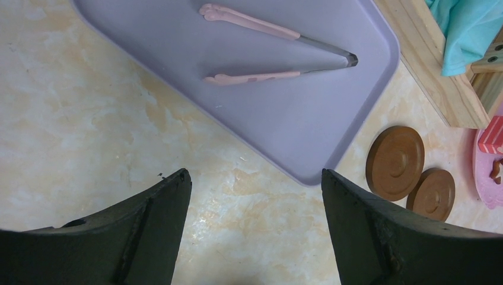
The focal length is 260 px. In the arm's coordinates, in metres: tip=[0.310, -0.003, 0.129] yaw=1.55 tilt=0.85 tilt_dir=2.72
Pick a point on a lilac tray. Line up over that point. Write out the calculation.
Lilac tray: at (296, 117)
Spot straight below the gripper: (208, 151)
Error right in the picture ≈ 0.099 m
Error up in the picture ≈ 0.034 m
Picture right, in the arm's axes = (cos(yaw), sin(yaw)) = (cos(1.55), sin(1.55)) = (0.021, 1.000)
Picture up, in the arm's axes = (-sin(yaw), cos(yaw)) = (-1.000, 0.021)
Move = error right × picture right + error up × picture up = 0.099 × (0.021, 1.000) + 0.034 × (-1.000, 0.021) = (-0.032, 0.100) m
New position = tip + move = (0.310, -0.003) + (-0.032, 0.100) = (0.278, 0.097) m
Length of the move = √((-0.032)² + 0.100²) = 0.105 m
Lined up before the move (within 0.02 m)? 0.105 ≥ 0.02, so no
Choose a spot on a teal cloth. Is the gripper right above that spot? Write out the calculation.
Teal cloth: at (468, 19)
Spot straight below the gripper: (208, 151)
Error right in the picture ≈ 0.275 m
Error up in the picture ≈ 0.143 m
Picture right, in the arm's axes = (cos(yaw), sin(yaw)) = (cos(1.55), sin(1.55)) = (0.021, 1.000)
Picture up, in the arm's axes = (-sin(yaw), cos(yaw)) = (-1.000, 0.021)
Move = error right × picture right + error up × picture up = 0.275 × (0.021, 1.000) + 0.143 × (-1.000, 0.021) = (-0.137, 0.278) m
New position = tip + move = (0.310, -0.003) + (-0.137, 0.278) = (0.173, 0.275) m
Length of the move = √((-0.137)² + 0.278²) = 0.310 m
Lined up (within 0.02 m)? 0.310 ≥ 0.02, so no
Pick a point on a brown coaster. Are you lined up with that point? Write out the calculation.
Brown coaster: at (395, 160)
Spot straight below the gripper: (208, 151)
Error right in the picture ≈ 0.269 m
Error up in the picture ≈ -0.026 m
Picture right, in the arm's axes = (cos(yaw), sin(yaw)) = (cos(1.55), sin(1.55)) = (0.021, 1.000)
Picture up, in the arm's axes = (-sin(yaw), cos(yaw)) = (-1.000, 0.021)
Move = error right × picture right + error up × picture up = 0.269 × (0.021, 1.000) + (-0.026) × (-1.000, 0.021) = (0.032, 0.268) m
New position = tip + move = (0.310, -0.003) + (0.032, 0.268) = (0.342, 0.265) m
Length of the move = √(0.032² + 0.268²) = 0.270 m
Lined up (within 0.02 m)? 0.270 ≥ 0.02, so no
